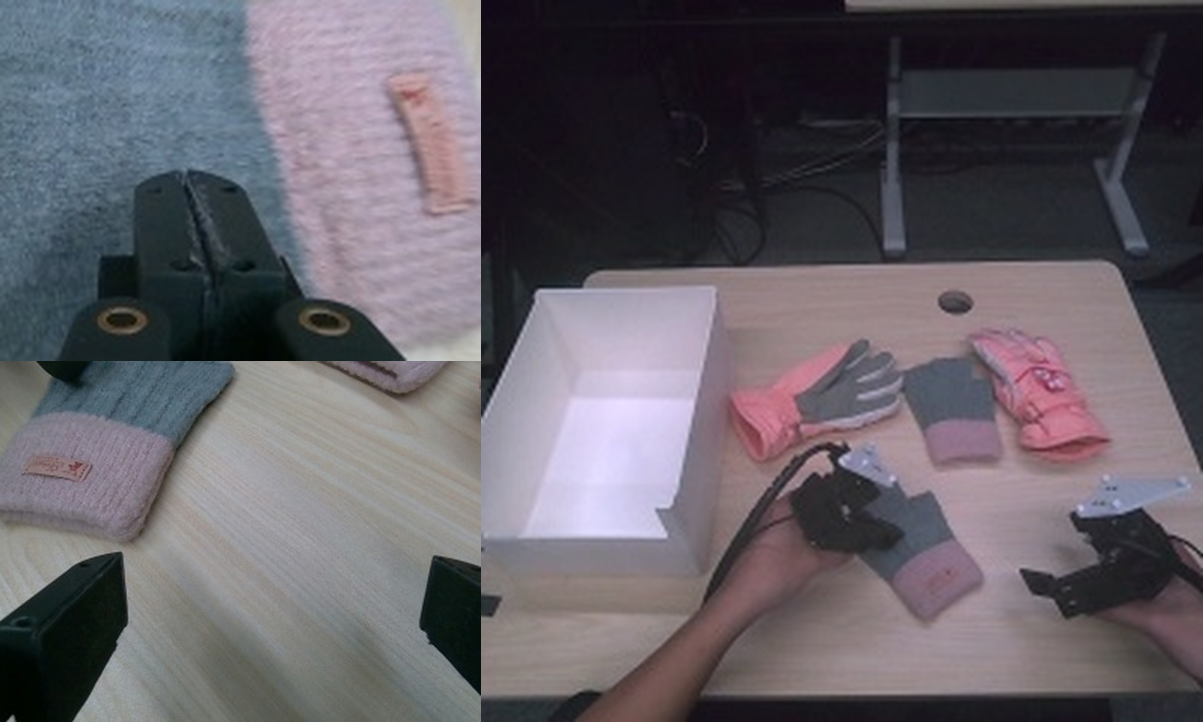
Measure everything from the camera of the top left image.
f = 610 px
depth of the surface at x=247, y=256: 0.082 m.
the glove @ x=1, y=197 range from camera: 0.115 m.
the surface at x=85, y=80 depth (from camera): 0.132 m.
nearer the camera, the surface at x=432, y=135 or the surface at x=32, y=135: The surface at x=32, y=135.
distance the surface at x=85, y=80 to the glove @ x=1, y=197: 0.033 m.
